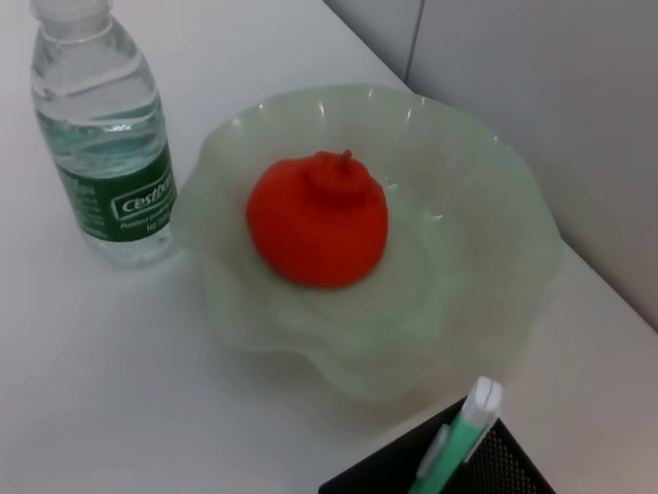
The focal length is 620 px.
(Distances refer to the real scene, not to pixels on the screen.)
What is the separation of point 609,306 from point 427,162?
14.7 cm

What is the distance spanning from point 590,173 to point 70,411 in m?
0.331

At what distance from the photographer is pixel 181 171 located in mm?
429

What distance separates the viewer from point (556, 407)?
35.2cm

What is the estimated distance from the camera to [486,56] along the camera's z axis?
428 millimetres

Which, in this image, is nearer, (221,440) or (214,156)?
(221,440)

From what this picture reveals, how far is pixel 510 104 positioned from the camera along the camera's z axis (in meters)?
0.427

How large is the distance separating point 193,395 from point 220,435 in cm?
2.7

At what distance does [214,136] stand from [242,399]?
0.156 meters

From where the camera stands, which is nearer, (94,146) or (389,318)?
(94,146)

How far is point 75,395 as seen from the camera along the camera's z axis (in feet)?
1.081

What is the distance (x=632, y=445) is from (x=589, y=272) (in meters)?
0.116

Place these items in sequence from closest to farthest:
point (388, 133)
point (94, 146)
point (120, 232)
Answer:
point (94, 146)
point (120, 232)
point (388, 133)

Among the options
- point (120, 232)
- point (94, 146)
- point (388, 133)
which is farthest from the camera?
point (388, 133)

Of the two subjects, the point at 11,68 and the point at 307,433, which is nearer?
the point at 307,433

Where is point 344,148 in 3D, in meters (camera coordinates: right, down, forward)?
(0.006, -0.066, 0.415)

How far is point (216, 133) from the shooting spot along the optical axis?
0.377m

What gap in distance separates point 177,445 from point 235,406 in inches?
1.37

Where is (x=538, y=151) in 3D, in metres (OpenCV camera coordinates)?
(0.136, -0.065, 0.422)

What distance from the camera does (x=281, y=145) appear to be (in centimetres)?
39.8

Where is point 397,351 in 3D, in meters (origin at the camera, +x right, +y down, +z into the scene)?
(0.035, 0.059, 0.358)

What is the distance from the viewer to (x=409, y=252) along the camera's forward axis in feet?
1.316

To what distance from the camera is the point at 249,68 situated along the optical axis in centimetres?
50.0
